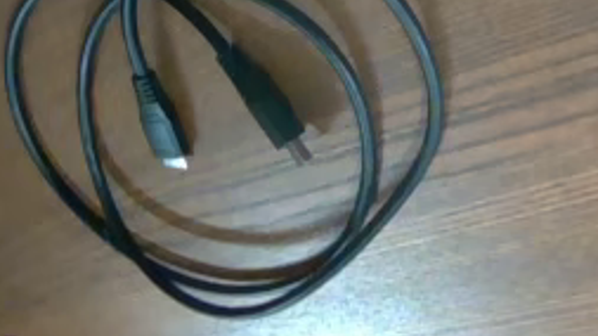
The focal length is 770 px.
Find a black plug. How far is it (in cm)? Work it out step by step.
Location: (261, 93)
Opposite edges: (229, 45), (306, 161)
Apparent span = sqrt((306 - 229)^2 + (161 - 45)^2) = 139 px
Actual span ≈ 5.5 cm
Depth = focal length * actual span / apparent span = 770 * 5.5 / 139 = 30.5 cm
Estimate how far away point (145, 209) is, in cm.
35.0
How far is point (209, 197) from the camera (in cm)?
33.3
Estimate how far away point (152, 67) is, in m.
0.311
